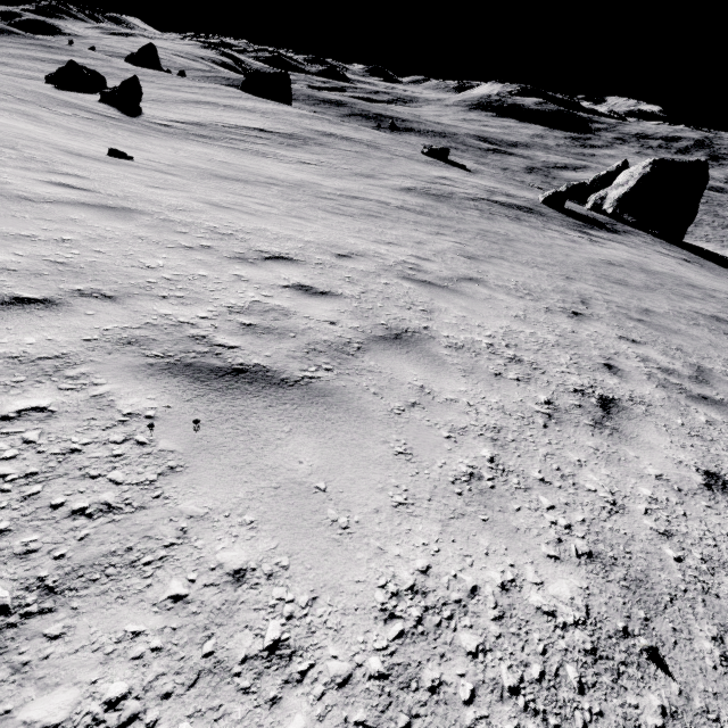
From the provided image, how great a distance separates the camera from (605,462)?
2.74 meters

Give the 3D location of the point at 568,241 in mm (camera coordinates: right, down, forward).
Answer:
(9624, -5763, 17156)

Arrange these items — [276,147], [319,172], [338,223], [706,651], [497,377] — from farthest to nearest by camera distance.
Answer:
[276,147]
[319,172]
[338,223]
[497,377]
[706,651]

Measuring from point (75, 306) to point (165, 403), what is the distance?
117 centimetres

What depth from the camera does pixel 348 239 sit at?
7.19 meters

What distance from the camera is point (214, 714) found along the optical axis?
3.05 ft

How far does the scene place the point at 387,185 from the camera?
66.0ft

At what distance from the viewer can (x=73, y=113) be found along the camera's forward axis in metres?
17.8

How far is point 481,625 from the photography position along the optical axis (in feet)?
4.47

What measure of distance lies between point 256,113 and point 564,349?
4953 centimetres

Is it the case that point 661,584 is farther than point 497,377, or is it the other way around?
point 497,377

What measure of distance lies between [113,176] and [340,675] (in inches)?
332

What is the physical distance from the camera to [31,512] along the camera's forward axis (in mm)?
1205

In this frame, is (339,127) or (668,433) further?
(339,127)

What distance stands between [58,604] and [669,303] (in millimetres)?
14481

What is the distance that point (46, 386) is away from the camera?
5.56 feet

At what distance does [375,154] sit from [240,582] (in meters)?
35.8

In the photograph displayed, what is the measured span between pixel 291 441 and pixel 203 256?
118 inches

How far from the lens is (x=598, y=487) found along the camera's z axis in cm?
245

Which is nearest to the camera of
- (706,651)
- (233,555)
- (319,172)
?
(233,555)

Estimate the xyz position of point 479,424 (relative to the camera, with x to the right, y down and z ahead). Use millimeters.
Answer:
(847, 446, 2670)

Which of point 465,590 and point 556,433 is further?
point 556,433

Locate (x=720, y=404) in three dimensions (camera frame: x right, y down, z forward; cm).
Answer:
(473, 54, 483)
